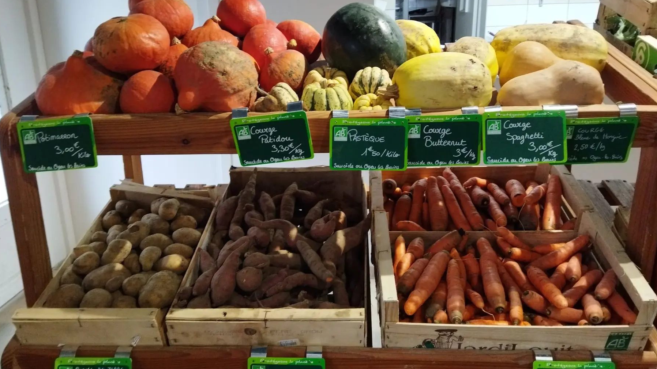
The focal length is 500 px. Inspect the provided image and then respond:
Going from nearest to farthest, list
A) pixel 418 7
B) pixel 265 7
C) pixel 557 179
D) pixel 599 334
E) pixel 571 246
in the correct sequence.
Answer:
pixel 599 334 < pixel 571 246 < pixel 557 179 < pixel 265 7 < pixel 418 7

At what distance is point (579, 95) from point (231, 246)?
0.86m

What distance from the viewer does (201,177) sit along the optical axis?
2.86 metres

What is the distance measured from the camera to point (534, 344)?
1.03 metres

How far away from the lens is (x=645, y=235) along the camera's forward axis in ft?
3.47

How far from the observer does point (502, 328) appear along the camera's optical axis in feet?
3.33

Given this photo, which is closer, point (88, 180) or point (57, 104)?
point (57, 104)

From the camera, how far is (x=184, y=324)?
41.7 inches

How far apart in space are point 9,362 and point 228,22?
0.95 m

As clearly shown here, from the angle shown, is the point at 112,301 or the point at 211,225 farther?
the point at 211,225

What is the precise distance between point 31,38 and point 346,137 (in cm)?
219

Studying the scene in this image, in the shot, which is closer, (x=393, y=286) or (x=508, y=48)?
(x=393, y=286)

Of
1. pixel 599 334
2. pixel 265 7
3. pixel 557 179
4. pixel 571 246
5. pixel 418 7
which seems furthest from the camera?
pixel 418 7

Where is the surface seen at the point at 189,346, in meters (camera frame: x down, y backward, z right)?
(0.35, -1.09, -0.30)

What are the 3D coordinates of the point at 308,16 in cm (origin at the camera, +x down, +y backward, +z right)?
(-81, -243, -10)

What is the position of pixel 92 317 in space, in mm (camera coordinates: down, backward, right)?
(281, -1070, -497)

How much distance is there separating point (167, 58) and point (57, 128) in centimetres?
27

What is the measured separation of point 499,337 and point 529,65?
0.59 metres

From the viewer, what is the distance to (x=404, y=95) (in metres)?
1.04

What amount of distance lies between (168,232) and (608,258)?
1152 millimetres

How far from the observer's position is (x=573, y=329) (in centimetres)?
100

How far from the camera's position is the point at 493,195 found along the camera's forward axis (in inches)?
61.5

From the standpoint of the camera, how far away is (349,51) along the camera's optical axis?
46.9 inches
